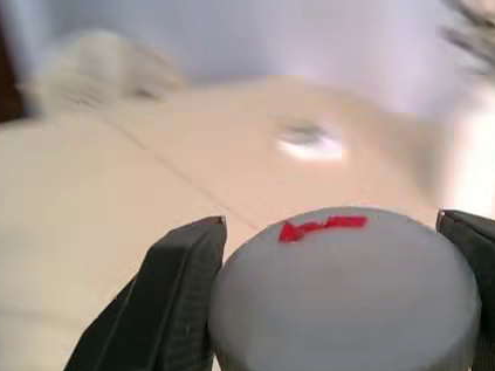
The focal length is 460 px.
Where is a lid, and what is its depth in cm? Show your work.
Location: (344, 316)
Endpoints: (210, 320), (479, 320)
Size in the image = 479 - 210 = 269 px
Physical size ≈ 4.5 cm
Depth = focal length × physical size / size in the image = 460 × 4.5 / 269 = 7.7 cm
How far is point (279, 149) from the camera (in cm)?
60.8
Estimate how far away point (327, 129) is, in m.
0.654
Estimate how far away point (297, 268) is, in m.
0.083
